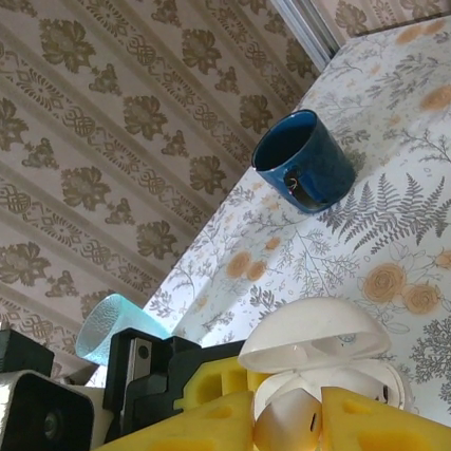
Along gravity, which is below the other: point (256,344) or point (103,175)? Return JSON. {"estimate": "point (103,175)"}
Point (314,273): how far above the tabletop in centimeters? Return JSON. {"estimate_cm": 0.0}
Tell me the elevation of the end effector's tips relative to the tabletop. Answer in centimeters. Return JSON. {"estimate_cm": 21.0}
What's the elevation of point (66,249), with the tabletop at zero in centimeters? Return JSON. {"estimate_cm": 12.0}
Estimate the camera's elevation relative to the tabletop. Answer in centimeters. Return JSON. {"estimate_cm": 28.4}
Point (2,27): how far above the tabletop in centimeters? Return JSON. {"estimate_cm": 34.8}
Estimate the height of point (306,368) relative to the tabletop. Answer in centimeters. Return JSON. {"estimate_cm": 18.5}
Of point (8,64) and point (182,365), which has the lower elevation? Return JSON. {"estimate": "point (182,365)"}
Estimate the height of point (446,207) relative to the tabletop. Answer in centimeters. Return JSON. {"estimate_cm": 0.0}
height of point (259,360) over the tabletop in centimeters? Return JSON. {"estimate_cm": 19.5}
